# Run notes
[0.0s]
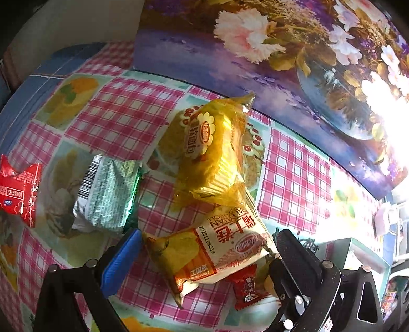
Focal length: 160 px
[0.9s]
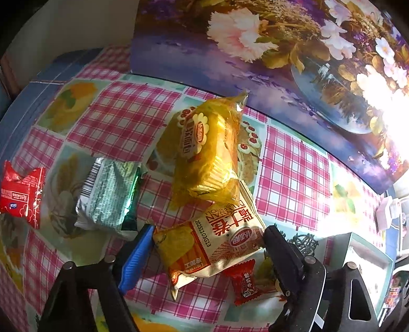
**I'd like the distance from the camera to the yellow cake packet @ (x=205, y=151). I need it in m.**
About 0.121 m

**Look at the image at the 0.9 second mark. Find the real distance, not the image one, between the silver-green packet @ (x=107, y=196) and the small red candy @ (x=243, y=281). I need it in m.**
About 0.135 m

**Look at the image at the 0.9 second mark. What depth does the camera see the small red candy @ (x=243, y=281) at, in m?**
About 0.110 m

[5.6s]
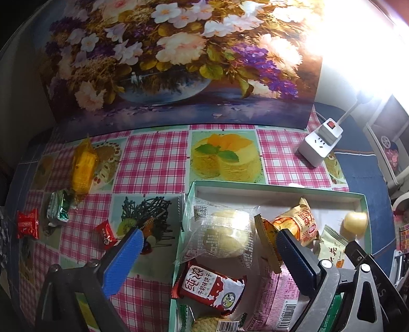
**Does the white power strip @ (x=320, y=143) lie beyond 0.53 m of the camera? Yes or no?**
No

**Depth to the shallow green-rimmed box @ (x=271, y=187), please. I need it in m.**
About 0.194 m

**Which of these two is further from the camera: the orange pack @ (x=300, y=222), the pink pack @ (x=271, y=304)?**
The orange pack

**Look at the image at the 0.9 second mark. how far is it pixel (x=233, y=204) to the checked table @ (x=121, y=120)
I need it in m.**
About 0.162 m

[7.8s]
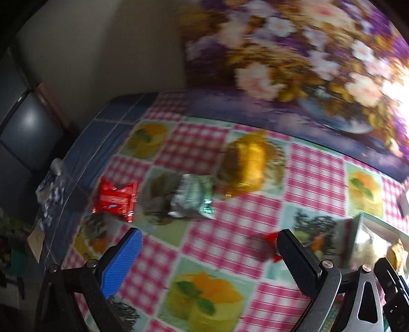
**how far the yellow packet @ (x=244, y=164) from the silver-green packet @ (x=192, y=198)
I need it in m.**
About 0.088 m

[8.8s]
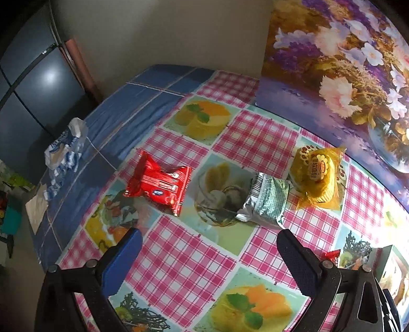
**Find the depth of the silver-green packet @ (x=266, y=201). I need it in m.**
About 0.185 m

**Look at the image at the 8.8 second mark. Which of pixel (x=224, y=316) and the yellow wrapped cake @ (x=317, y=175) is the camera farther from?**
The yellow wrapped cake @ (x=317, y=175)

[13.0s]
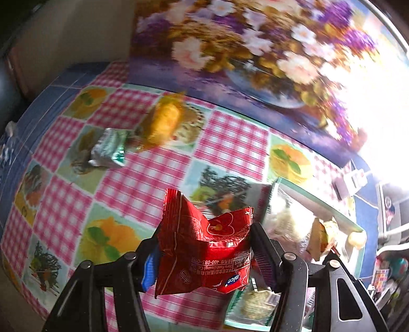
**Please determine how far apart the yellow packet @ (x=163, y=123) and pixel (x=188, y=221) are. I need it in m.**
About 0.185 m

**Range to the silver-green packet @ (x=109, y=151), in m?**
About 0.217 m

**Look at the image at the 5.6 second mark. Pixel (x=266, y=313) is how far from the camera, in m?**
About 0.104 m

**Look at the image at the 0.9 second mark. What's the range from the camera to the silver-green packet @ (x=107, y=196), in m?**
About 0.113 m

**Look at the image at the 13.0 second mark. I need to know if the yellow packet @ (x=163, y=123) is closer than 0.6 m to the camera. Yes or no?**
Yes

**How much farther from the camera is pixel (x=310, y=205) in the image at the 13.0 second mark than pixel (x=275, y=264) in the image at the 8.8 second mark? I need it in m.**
0.072 m

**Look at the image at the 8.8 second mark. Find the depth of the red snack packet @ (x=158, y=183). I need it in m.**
About 0.203 m

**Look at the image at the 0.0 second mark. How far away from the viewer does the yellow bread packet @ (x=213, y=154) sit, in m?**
About 0.116 m

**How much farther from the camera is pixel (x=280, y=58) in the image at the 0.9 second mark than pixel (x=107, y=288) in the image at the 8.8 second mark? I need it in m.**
0.100 m

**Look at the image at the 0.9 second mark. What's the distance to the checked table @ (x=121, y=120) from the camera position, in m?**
About 0.176 m

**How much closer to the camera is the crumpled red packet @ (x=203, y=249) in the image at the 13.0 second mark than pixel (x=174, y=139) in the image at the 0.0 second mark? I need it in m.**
0.092 m

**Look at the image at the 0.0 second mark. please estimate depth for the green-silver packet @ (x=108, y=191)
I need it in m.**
About 0.109 m

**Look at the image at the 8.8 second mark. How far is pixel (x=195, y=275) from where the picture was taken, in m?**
About 0.171 m

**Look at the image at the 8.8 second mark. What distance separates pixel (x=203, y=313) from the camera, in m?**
About 0.142 m

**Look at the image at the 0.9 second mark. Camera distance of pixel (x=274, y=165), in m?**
About 0.181 m

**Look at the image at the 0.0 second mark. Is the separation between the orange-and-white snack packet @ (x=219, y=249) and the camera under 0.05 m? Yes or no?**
No

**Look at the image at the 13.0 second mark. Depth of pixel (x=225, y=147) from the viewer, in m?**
About 0.279 m

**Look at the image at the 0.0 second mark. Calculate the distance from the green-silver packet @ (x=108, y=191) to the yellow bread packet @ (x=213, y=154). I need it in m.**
About 0.086 m

